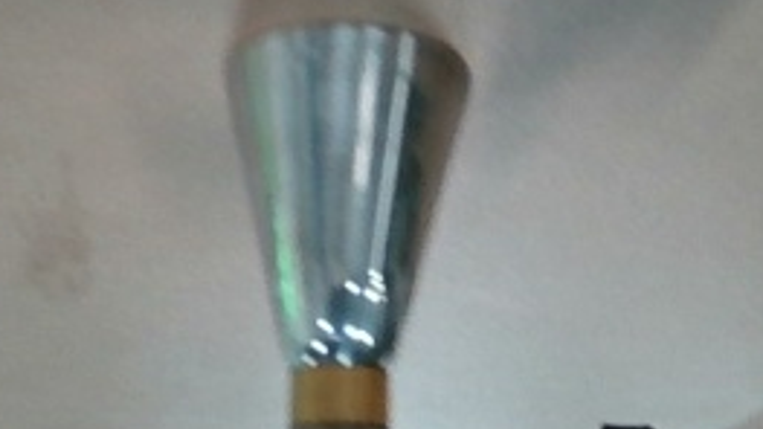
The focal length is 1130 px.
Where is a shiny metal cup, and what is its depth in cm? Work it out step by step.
Location: (343, 108)
Opposite edges: (348, 24), (348, 363)
Span in the image = 363 - 24 = 339 px
Physical span ~ 5.0 cm
Depth = focal length * physical span / span in the image = 1130 * 5.0 / 339 = 16.7 cm
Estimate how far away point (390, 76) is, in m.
0.171
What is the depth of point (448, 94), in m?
0.178
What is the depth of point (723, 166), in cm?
21.0
